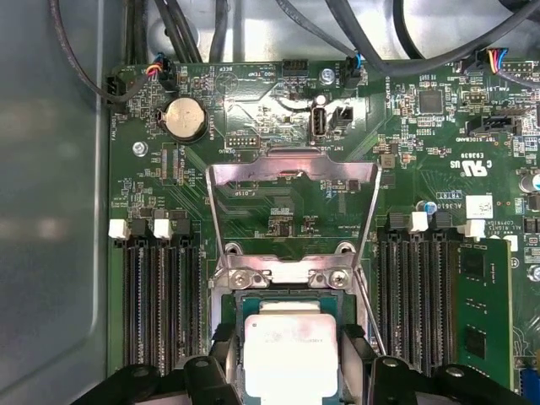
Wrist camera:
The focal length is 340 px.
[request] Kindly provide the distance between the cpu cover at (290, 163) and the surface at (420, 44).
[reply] approx 10.0 centimetres
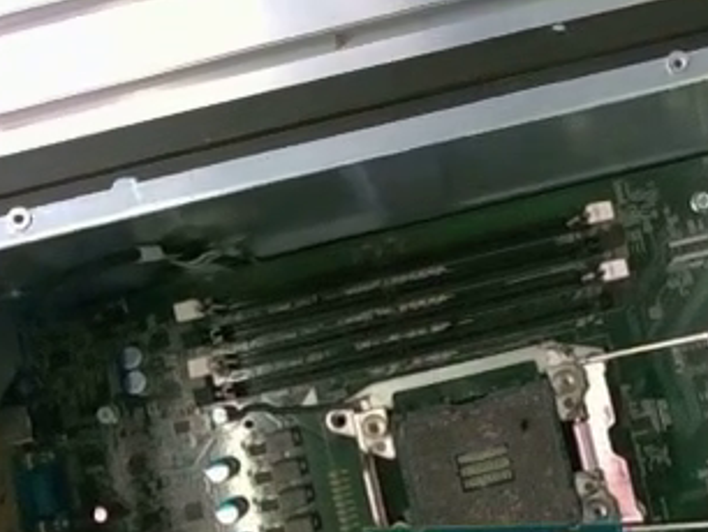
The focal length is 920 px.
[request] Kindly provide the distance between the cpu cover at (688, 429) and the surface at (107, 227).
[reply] approx 21.8 centimetres
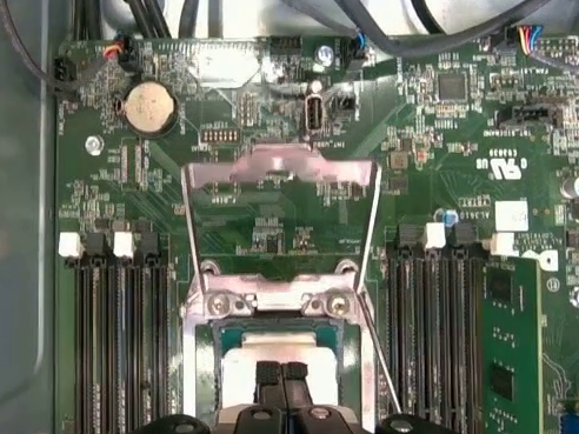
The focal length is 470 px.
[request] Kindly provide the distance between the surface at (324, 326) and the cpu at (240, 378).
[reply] approx 3.7 centimetres
